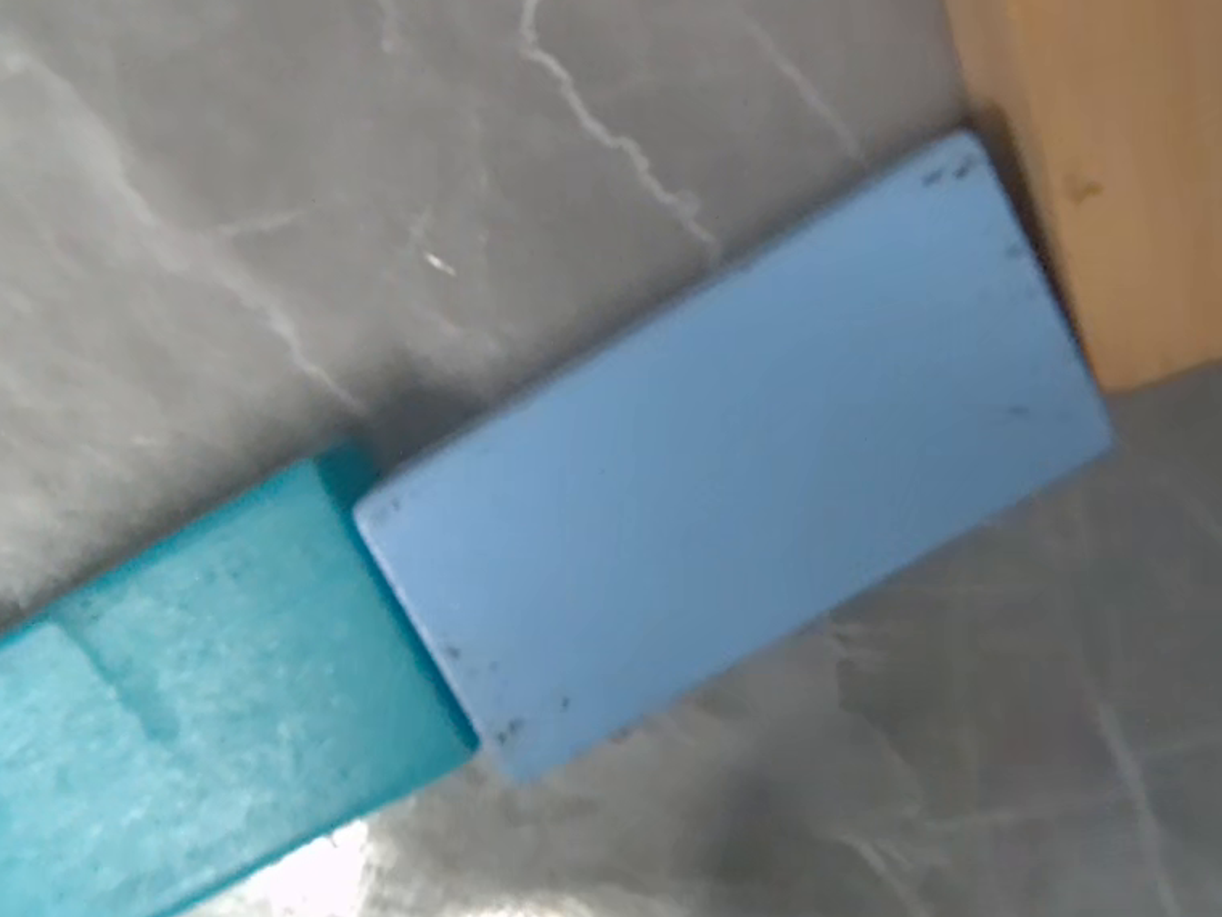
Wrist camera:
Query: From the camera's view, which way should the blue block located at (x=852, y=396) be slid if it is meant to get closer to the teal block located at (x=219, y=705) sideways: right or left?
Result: left
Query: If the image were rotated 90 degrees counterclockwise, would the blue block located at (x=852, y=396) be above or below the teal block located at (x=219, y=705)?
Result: above
